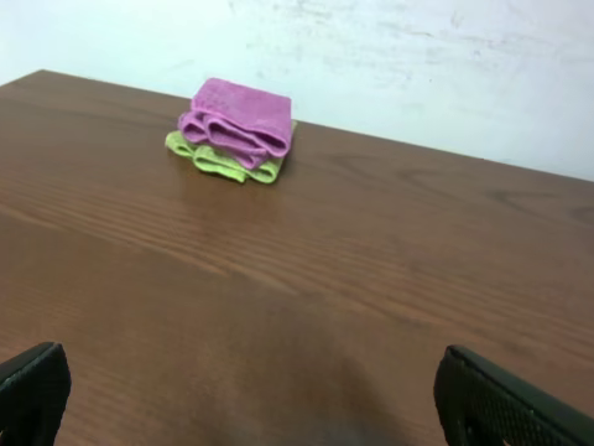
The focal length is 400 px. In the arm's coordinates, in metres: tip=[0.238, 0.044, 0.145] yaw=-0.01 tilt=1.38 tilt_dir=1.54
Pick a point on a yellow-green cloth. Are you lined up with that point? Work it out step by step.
Yellow-green cloth: pixel (209, 159)
Spot straight below the gripper: below the picture
Gap right in the picture ~ -0.029 m
Gap up in the picture ~ 0.340 m
Picture right, in the arm's axes = (cos(yaw), sin(yaw)) = (cos(-0.01), sin(-0.01)) = (1.000, -0.010)
Picture up, in the arm's axes = (-sin(yaw), cos(yaw)) = (0.010, 1.000)
Move = gap right * picture right + gap up * picture up = -0.029 * (1.000, -0.010) + 0.340 * (0.010, 1.000) = (-0.026, 0.340) m
New position = tip + move = (0.238, 0.044) + (-0.026, 0.340) = (0.212, 0.384) m
Distance to move = sqrt((-0.026)**2 + 0.340**2) = 0.341 m
Lined up (within 0.02 m)? 0.341 >= 0.02, so no
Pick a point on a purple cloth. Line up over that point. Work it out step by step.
Purple cloth: pixel (236, 119)
Spot straight below the gripper: below the picture
Gap right in the picture ~ -0.003 m
Gap up in the picture ~ 0.348 m
Picture right, in the arm's axes = (cos(yaw), sin(yaw)) = (cos(-0.01), sin(-0.01)) = (1.000, -0.010)
Picture up, in the arm's axes = (-sin(yaw), cos(yaw)) = (0.010, 1.000)
Move = gap right * picture right + gap up * picture up = -0.003 * (1.000, -0.010) + 0.348 * (0.010, 1.000) = (0.000, 0.348) m
New position = tip + move = (0.238, 0.044) + (0.000, 0.348) = (0.238, 0.392) m
Distance to move = sqrt(0.000**2 + 0.348**2) = 0.348 m
Lined up to begin with (within 0.02 m)? 0.348 >= 0.02, so no
